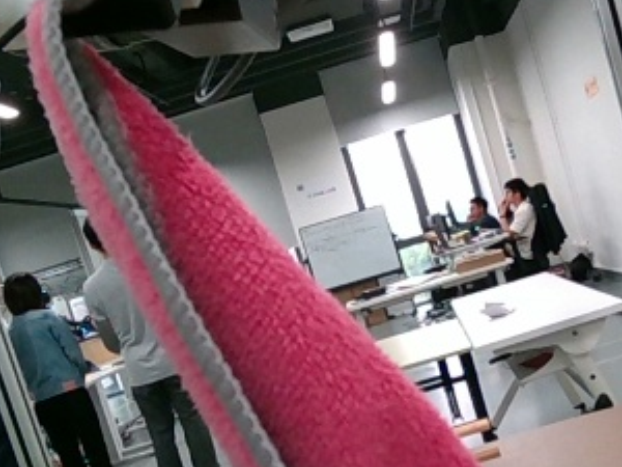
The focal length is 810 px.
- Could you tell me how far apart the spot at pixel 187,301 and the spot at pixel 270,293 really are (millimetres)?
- 16 mm
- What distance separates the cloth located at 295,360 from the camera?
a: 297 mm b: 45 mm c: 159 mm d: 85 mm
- c
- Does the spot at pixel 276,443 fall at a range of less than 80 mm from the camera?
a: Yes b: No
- b
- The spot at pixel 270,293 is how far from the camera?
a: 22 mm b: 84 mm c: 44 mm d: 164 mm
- d
